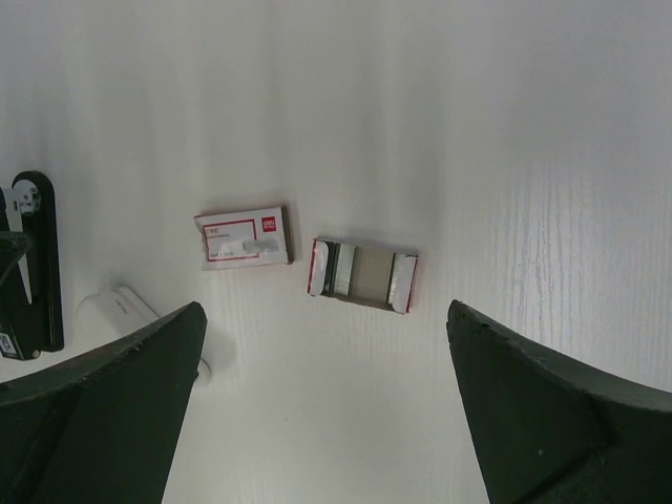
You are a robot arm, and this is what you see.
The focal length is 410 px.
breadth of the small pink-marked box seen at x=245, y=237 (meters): 0.038
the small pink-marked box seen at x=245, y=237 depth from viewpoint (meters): 0.283
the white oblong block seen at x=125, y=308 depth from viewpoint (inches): 12.1
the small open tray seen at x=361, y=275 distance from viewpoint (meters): 0.274
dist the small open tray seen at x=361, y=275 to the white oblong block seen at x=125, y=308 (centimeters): 18.0
